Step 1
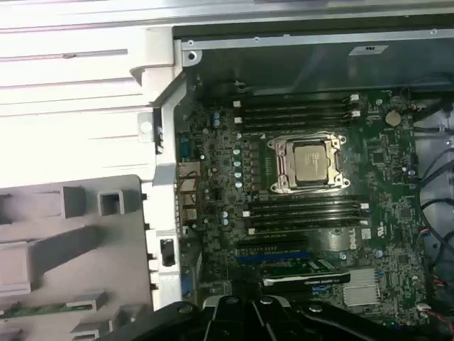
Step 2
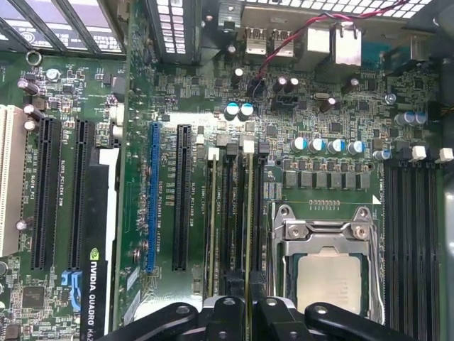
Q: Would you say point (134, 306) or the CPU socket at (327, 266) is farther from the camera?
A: The CPU socket at (327, 266)
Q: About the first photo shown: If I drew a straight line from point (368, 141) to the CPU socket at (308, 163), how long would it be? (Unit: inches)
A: About 3.4 inches
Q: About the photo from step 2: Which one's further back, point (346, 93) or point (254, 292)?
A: Point (346, 93)
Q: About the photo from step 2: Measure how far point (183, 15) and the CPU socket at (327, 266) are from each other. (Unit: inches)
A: About 6.6 inches
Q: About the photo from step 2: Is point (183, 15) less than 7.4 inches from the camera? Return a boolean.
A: True
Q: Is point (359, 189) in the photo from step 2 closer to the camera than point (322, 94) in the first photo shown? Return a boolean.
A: True
